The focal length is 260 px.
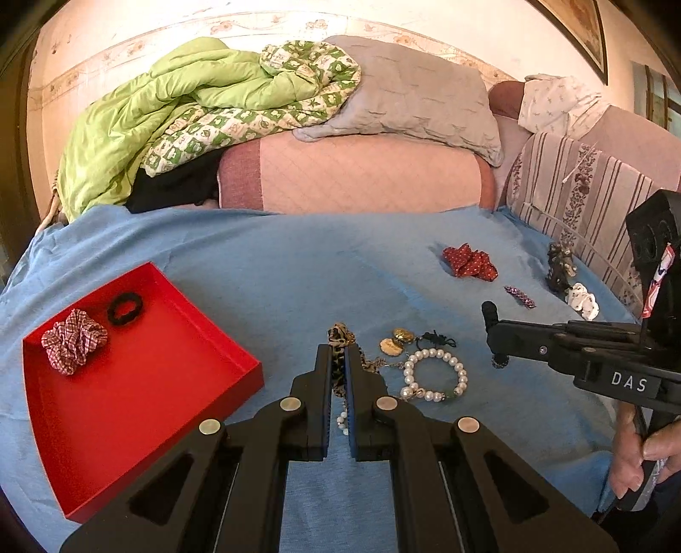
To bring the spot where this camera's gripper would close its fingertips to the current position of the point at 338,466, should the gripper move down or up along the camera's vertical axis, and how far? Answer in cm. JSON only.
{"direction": "down", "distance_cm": 10.4}

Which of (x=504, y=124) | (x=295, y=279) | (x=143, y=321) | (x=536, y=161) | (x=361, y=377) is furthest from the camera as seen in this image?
(x=504, y=124)

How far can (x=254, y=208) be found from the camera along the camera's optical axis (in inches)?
21.56

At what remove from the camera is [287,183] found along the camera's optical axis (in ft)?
1.780

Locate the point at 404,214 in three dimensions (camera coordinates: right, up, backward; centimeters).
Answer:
(16.0, 17.0, -60.3)

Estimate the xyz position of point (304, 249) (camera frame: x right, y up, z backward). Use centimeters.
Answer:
(-5.6, 5.9, -42.4)

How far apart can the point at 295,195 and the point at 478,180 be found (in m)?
0.549

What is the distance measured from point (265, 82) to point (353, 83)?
20.3cm

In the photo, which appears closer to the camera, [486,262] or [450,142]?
[486,262]

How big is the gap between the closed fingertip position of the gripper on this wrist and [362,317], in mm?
181

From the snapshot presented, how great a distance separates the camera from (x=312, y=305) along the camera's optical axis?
0.317 meters

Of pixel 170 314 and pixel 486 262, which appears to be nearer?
pixel 170 314

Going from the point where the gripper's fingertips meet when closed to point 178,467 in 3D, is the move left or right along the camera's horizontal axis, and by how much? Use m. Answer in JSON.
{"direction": "left", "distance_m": 0.045}

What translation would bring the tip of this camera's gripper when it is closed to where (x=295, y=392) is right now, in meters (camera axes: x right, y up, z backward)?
(-0.016, -0.005, 0.039)

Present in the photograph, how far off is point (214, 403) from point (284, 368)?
0.085 meters

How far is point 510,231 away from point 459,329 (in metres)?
0.469

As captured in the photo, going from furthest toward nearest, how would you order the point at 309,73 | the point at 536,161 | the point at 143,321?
the point at 536,161, the point at 309,73, the point at 143,321

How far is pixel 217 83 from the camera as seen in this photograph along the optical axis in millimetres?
421

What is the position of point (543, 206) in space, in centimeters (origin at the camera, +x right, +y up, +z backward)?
(60.2, 23.1, -57.0)

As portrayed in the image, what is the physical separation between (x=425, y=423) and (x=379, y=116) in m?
0.637

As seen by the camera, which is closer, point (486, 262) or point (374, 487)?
point (374, 487)

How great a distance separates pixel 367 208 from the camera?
0.613 meters

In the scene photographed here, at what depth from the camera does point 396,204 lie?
629mm

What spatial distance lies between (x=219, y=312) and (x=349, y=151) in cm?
46.6

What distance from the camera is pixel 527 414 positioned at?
0.197 metres

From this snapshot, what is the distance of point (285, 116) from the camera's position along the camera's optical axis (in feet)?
1.599

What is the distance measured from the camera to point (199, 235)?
1.382 ft
